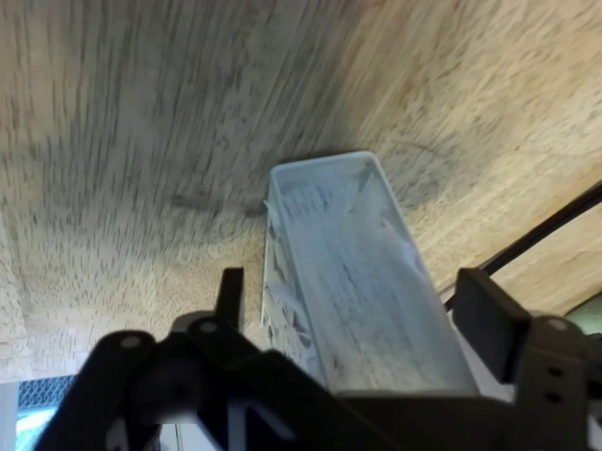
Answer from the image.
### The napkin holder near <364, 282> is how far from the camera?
It's 14.5 centimetres away.

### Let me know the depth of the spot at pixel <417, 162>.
Close to 19.0 centimetres.

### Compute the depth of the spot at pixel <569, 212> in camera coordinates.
Close to 27.2 centimetres.

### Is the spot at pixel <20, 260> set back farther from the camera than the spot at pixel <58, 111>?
Yes.

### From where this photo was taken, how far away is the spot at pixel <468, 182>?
The camera is 21.5 centimetres from the spot at pixel <468, 182>.

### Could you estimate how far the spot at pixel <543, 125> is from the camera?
Its depth is about 19.2 centimetres.

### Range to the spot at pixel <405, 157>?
Somewhere near 18.5 centimetres.

